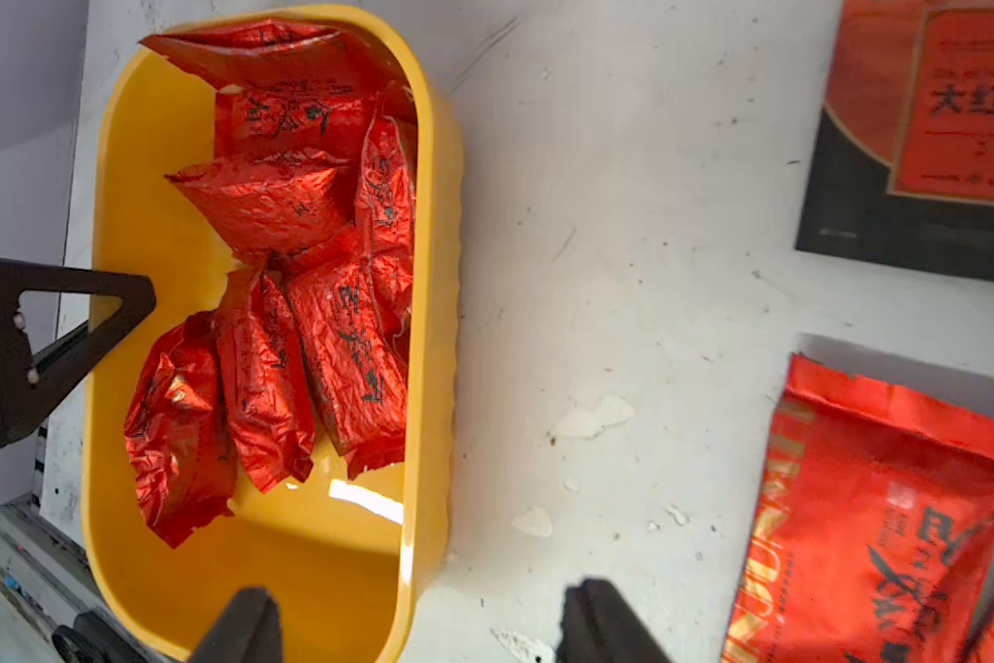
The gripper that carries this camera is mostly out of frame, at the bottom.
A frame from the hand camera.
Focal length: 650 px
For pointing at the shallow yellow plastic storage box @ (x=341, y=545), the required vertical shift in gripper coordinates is down.
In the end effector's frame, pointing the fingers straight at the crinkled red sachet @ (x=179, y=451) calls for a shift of 0.104 m left and 0.112 m down.
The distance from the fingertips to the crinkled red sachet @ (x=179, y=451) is 0.216 m.
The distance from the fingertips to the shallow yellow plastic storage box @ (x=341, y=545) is 0.228 m.
